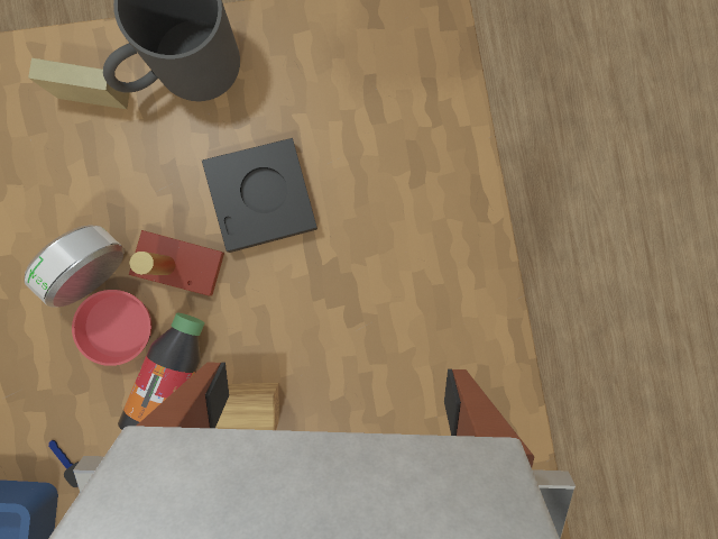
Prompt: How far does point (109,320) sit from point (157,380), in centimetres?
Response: 9.7 cm

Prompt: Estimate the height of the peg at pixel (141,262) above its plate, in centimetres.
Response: 6.5 cm

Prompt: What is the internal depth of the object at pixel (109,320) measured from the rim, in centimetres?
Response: 1.5 cm

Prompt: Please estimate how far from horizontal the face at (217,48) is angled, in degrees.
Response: 90°

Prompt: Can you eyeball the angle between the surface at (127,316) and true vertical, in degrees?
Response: 90°

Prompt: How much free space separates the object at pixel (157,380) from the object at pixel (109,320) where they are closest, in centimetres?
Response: 0.7 cm

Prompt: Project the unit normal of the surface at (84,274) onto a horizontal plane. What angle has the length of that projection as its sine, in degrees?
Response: 90°

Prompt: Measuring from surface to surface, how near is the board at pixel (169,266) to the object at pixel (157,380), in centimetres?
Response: 2.5 cm

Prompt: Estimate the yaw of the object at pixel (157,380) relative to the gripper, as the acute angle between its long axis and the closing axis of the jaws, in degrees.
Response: 69°

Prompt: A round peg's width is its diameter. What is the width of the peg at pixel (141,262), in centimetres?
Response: 2.1 cm

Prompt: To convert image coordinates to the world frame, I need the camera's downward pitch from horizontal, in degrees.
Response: 85°

